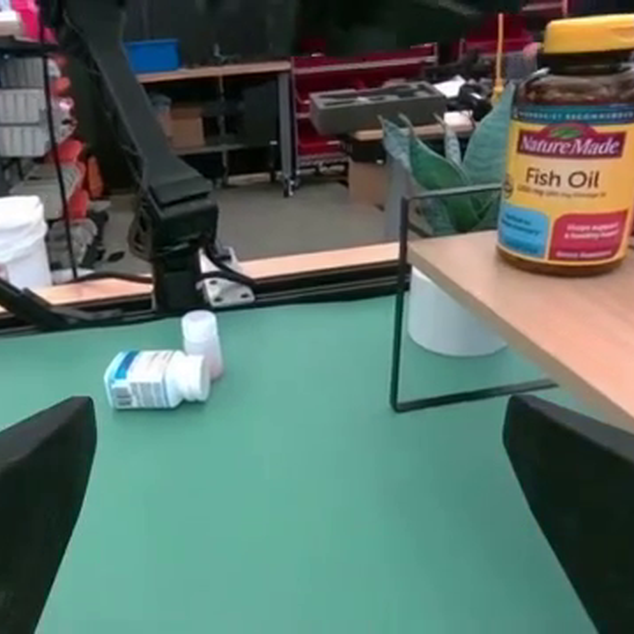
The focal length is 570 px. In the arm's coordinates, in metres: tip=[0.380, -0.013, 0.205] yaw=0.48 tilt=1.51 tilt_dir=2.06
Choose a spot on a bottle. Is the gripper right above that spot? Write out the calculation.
Bottle: pixel (583, 106)
Spot straight below the gripper: below the image
Offset right in the image ≈ 0.165 m
Offset up in the image ≈ 0.213 m
Image right, in the arm's axes = (cos(yaw), sin(yaw)) = (cos(0.48), sin(0.48)) = (0.887, 0.462)
Image up, in the arm's axes = (-sin(yaw), cos(yaw)) = (-0.462, 0.887)
Move = offset right × image right + offset up × image up = 0.165 × (0.887, 0.462) + 0.213 × (-0.462, 0.887) = (0.048, 0.265) m
New position = tip + move = (0.380, -0.013) + (0.048, 0.265) = (0.428, 0.252) m
Length of the move = √(0.048² + 0.265²) = 0.269 m
Lined up (within 0.02 m)? 0.269 ≥ 0.02, so no
